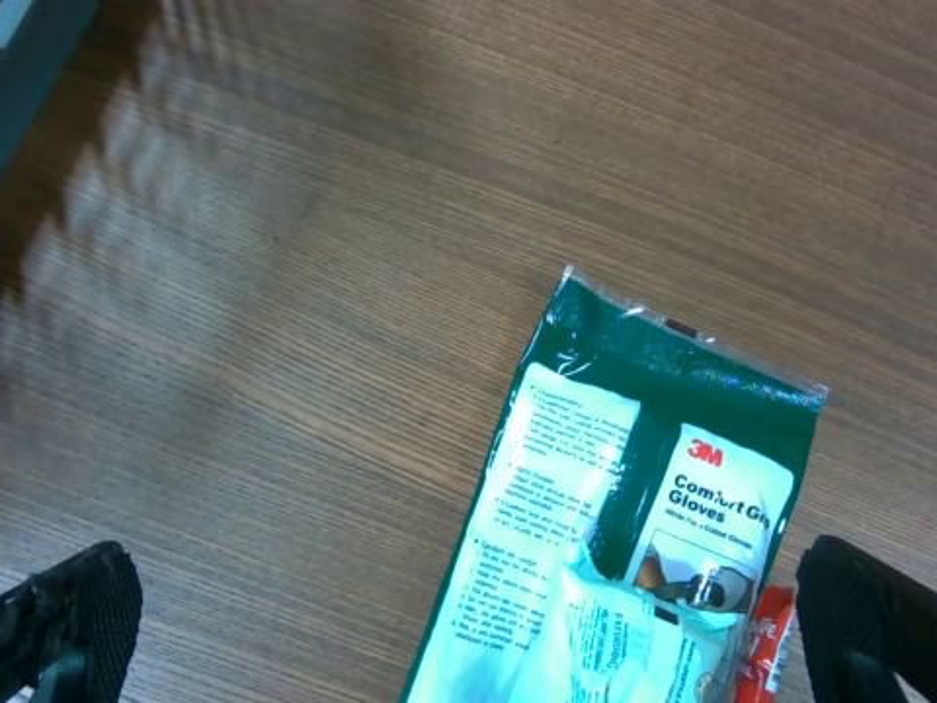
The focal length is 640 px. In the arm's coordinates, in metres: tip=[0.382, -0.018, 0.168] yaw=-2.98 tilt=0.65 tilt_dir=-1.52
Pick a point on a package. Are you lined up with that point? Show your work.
Package: at (649, 457)
Going straight down, the gripper lands at: (430, 512)
Gap right in the image ≈ 0.092 m
Gap up in the image ≈ 0.024 m
Image right, in the arm's axes = (cos(yaw), sin(yaw)) = (cos(-2.98), sin(-2.98)) = (-0.987, -0.161)
Image up, in the arm's axes = (-sin(yaw), cos(yaw)) = (0.161, -0.987)
Move = gap right × image right + gap up × image up = 0.092 × (-0.987, -0.161) + 0.024 × (0.161, -0.987) = (-0.087, -0.038) m
Goal = tip + move = (0.382, -0.018) + (-0.087, -0.038) = (0.295, -0.056) m
Length of the move = √((-0.087)² + (-0.038)²) = 0.095 m
Lined up (within 0.02 m)? 0.095 ≥ 0.02, so no
